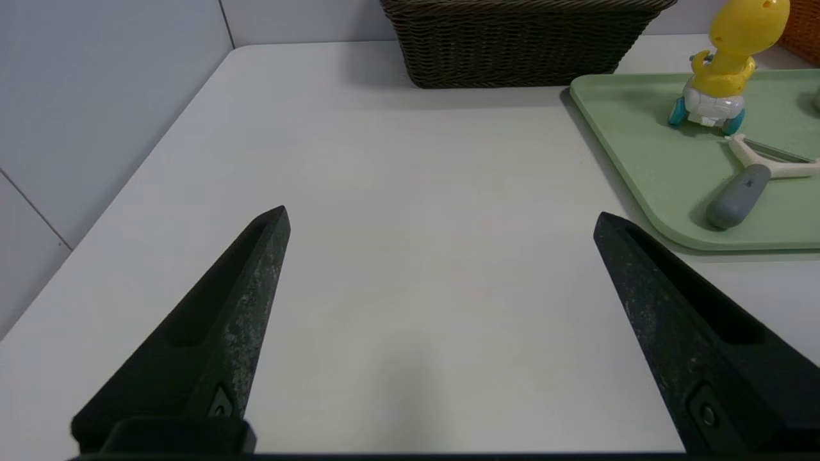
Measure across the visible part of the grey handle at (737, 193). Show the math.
Actual size ≈ 2.4 cm
Opposite edges: (727, 185), (752, 207)
Size in pixels = √((752 - 727)² + (207 - 185)²) = 33 px
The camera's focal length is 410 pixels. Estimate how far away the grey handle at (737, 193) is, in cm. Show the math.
Depth = focal length · actual size / size in pixels = 410 · 2.4 / 33 = 29.8 cm
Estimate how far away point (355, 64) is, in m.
0.53
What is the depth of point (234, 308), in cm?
8.2
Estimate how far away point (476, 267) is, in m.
0.28
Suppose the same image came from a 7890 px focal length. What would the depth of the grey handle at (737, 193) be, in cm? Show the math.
Depth = focal length · actual size / size in pixels = 7890 · 2.4 / 33 = 573.8 cm
